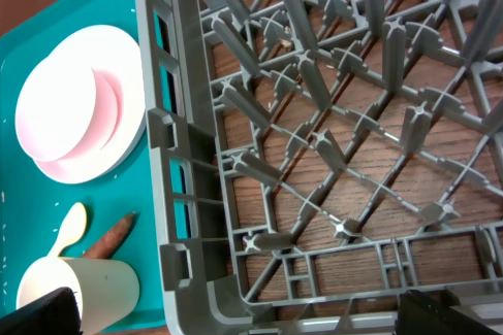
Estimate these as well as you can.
the small bowl located at (x=66, y=113) side relative to gripper (left/right)	left
sideways alignment to the teal tray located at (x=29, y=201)	left by 10.5 inches
